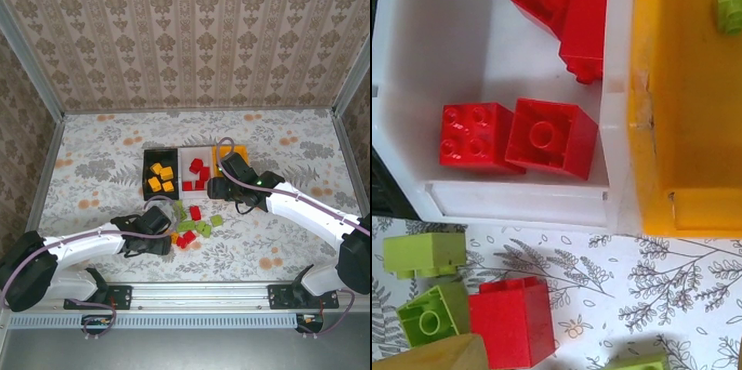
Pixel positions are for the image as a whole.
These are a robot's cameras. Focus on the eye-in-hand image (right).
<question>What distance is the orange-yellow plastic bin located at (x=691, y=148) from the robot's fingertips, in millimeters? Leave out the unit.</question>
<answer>147</answer>
